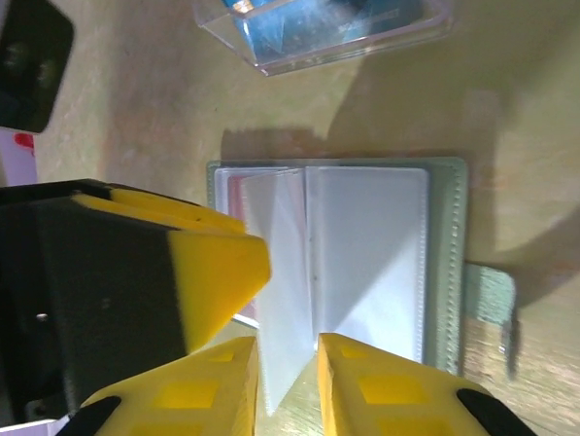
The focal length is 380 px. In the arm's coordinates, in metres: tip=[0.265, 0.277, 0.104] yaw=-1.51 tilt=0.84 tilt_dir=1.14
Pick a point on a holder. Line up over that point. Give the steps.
Holder: at (443, 253)
Going straight down, the gripper lands at: (430, 282)
Gap right in the image ≈ 0.004 m
Gap up in the image ≈ 0.012 m
Image right, in the arm's axes = (cos(yaw), sin(yaw)) = (cos(-1.51), sin(-1.51)) = (0.061, -0.998)
Image up, in the arm's axes = (-sin(yaw), cos(yaw)) = (0.998, 0.061)
Move = gap right × image right + gap up × image up = 0.004 × (0.061, -0.998) + 0.012 × (0.998, 0.061) = (0.012, -0.003) m
New position = tip + move = (0.265, 0.277) + (0.012, -0.003) = (0.277, 0.274) m
Distance to move = √(0.012² + (-0.003)²) = 0.012 m
Lined up before the move (within 0.02 m)? 0.012 < 0.02, so yes
